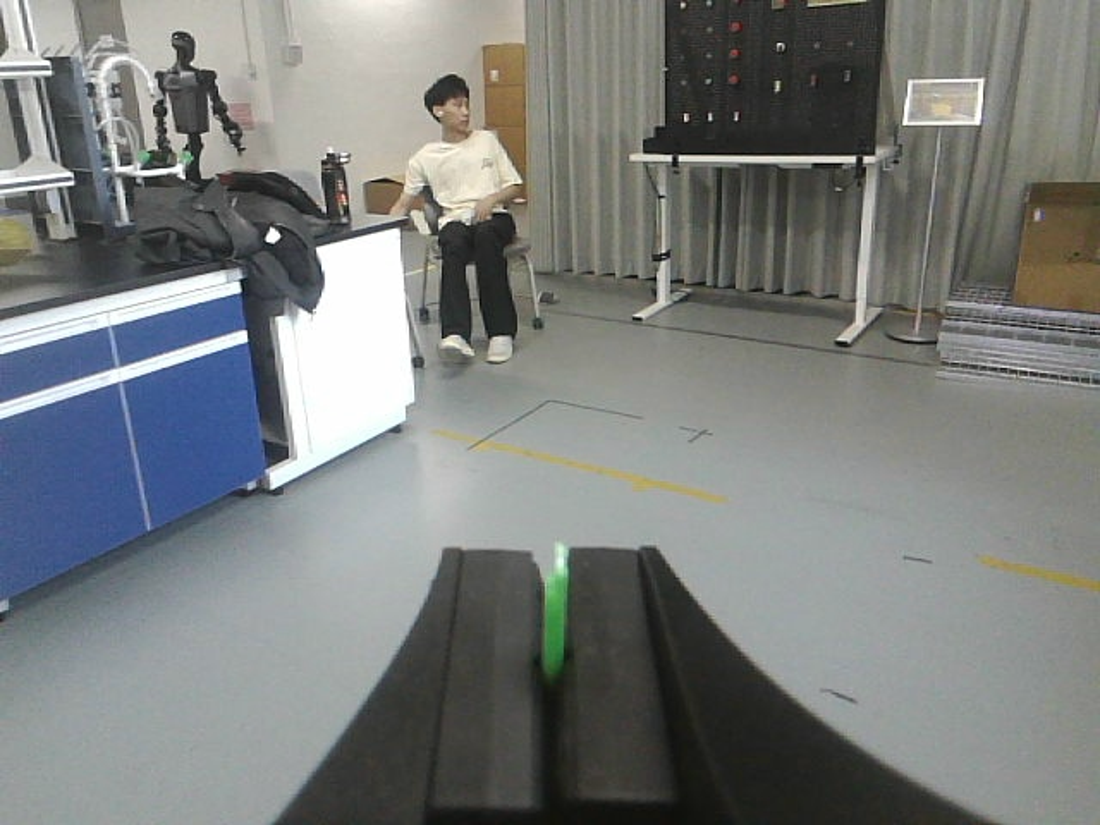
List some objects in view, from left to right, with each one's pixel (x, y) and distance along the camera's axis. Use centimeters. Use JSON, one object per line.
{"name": "blue and white cabinet", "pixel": [128, 413], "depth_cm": 212.6}
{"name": "black jacket", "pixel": [272, 241], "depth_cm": 234.1}
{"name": "black bottle", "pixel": [334, 179], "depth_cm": 263.0}
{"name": "white table", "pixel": [339, 378], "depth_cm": 269.2}
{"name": "black pegboard", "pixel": [743, 76], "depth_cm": 367.3}
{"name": "sign stand", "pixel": [941, 103], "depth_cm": 347.9}
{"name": "metal rack stack", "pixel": [983, 334], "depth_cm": 341.4}
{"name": "cardboard box", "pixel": [1059, 260], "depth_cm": 336.7}

